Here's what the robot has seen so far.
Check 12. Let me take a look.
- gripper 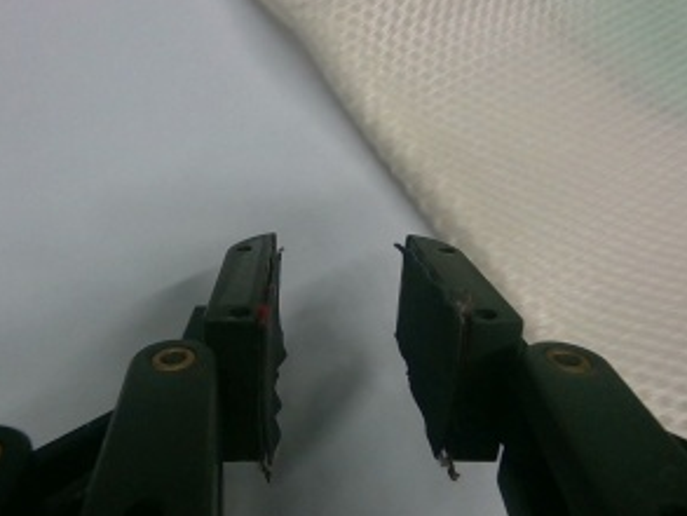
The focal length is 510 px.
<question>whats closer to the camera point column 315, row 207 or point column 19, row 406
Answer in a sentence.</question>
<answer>Out of point column 315, row 207 and point column 19, row 406, closest to the camera is point column 19, row 406.</answer>
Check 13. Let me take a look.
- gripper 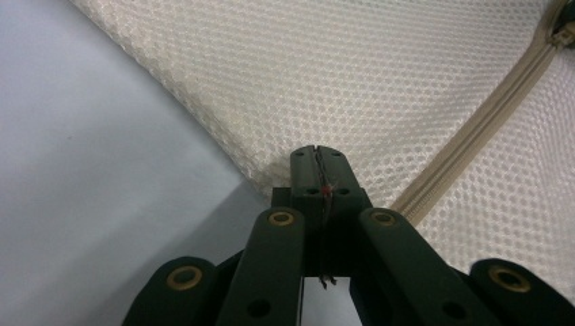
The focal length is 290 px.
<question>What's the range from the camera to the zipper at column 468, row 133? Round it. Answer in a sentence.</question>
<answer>The zipper at column 468, row 133 has a depth from the camera of 13 cm.</answer>
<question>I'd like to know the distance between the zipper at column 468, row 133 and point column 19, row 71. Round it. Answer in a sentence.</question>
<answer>The straight-line distance between the zipper at column 468, row 133 and point column 19, row 71 is 17 cm.</answer>
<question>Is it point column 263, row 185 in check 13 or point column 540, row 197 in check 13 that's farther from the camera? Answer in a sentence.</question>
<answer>From the camera's viewpoint, the farther of point column 263, row 185 in check 13 and point column 540, row 197 in check 13 is point column 540, row 197 in check 13.</answer>
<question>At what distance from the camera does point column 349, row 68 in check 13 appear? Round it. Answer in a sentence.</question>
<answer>The distance from the camera to point column 349, row 68 in check 13 is 13 cm.</answer>
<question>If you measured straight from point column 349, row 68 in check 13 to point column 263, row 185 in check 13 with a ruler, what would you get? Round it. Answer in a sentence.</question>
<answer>The actual distance between point column 349, row 68 in check 13 and point column 263, row 185 in check 13 is close to 7 cm.</answer>
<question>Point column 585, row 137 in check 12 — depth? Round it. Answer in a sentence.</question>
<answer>Point column 585, row 137 in check 12 sits 15 cm from the camera.</answer>
